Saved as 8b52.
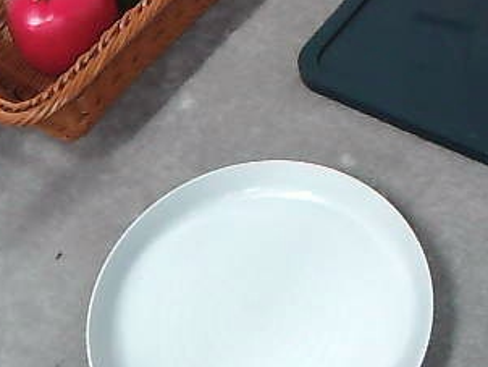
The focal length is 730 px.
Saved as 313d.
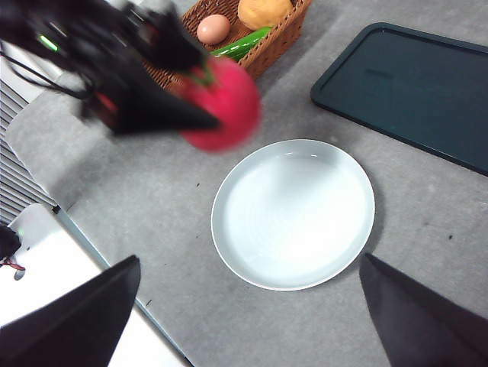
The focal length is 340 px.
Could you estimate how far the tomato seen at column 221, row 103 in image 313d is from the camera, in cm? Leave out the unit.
25.8
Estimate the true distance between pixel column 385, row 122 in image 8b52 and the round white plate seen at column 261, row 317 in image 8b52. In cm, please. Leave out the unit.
14.5
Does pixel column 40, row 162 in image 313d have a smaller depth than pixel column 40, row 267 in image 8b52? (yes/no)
no
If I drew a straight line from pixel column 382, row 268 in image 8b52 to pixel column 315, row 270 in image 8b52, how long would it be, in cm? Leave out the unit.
3.5
